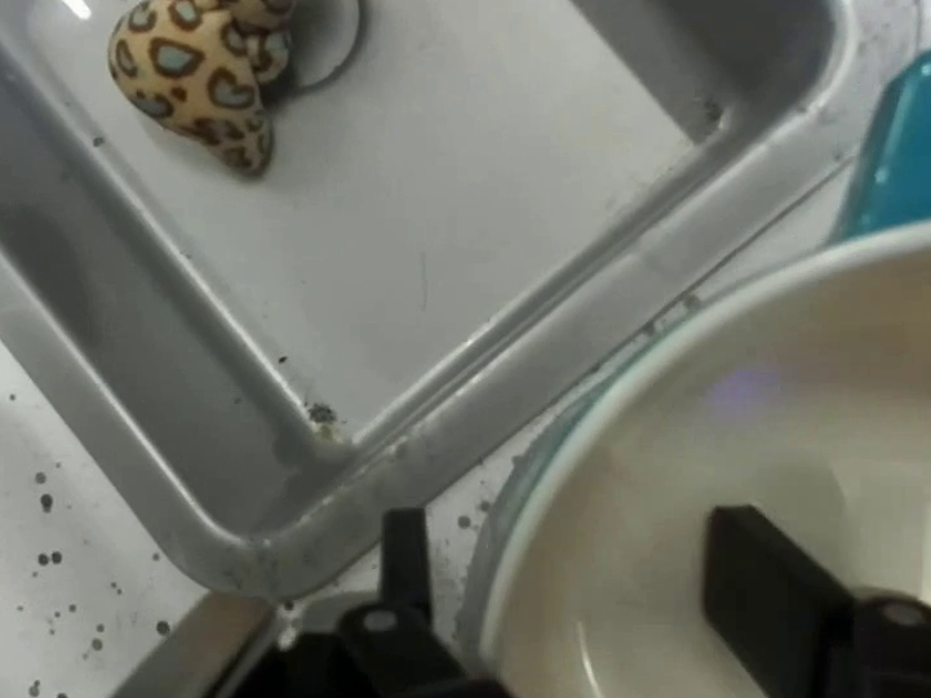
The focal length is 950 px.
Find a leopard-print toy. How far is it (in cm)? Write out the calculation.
Pixel: (199, 44)
Edges: (110, 56), (269, 81)
Apparent size = sqrt((269 - 110)^2 + (81 - 56)^2) = 161 px
Real size: about 4.3 cm
Distance = focal length * real size / apparent size = 950 * 4.3 / 161 = 25.4 cm
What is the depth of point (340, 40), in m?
0.276
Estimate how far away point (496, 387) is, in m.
0.204
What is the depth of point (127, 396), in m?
0.229
